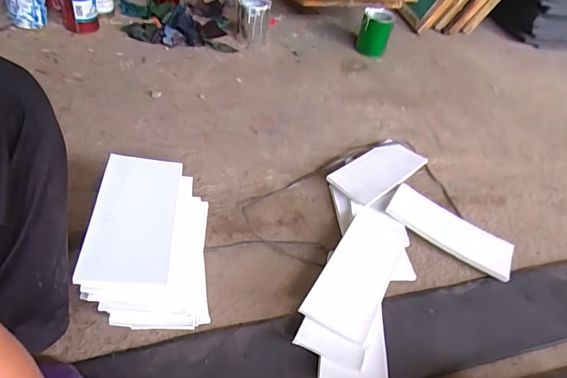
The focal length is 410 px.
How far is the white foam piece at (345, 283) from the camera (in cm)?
79.3
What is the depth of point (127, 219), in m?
0.718
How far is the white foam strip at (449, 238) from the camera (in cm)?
91.3
